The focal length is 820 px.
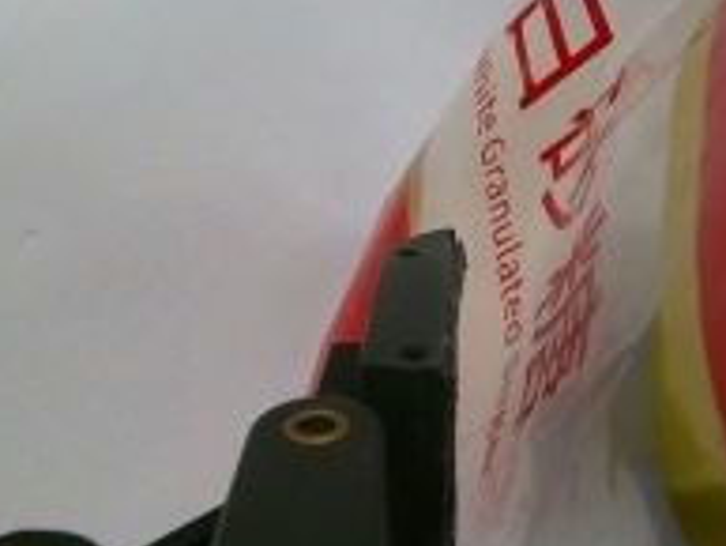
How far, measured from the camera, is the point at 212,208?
0.217 m

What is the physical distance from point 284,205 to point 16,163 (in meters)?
0.065

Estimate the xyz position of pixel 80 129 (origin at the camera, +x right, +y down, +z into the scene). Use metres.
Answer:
(-0.071, -0.037, 0.220)

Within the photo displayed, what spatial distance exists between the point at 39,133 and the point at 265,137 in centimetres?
5.6

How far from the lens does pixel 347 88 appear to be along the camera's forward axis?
246 millimetres

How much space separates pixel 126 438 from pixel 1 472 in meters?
0.024

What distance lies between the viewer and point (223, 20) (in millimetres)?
248

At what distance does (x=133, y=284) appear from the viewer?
0.662 ft

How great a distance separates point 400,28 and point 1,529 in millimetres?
179

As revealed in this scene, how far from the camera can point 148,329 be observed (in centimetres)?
19.7

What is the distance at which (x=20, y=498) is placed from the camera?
17.4cm

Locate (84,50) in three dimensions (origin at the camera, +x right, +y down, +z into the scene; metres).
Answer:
(-0.074, -0.060, 0.232)

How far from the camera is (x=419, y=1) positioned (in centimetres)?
27.0

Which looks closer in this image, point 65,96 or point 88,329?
point 88,329

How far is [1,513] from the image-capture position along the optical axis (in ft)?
0.564

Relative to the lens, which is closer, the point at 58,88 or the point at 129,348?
the point at 129,348

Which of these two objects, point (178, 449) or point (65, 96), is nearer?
point (178, 449)

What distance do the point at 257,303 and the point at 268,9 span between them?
0.100 metres

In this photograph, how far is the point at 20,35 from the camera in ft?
0.755

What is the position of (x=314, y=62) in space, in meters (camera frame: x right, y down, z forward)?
(-0.014, -0.063, 0.248)

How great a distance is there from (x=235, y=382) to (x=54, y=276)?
4.8 centimetres
